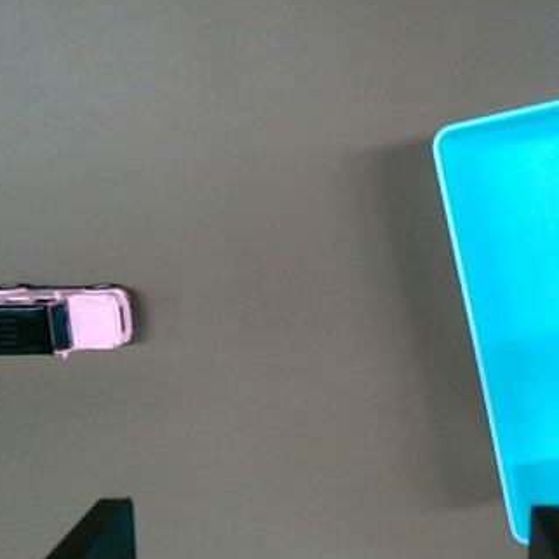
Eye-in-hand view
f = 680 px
Prompt: Along the approach axis only, how far from the fingertips to the toy car at (16, 317) in centimeters? Number only.
Response: 35.7

Prompt: Which side of the fingers is the toy car at (16, 317) on, and how far over in centimeters? Number only. Use signs: + is right.
Response: -26.8

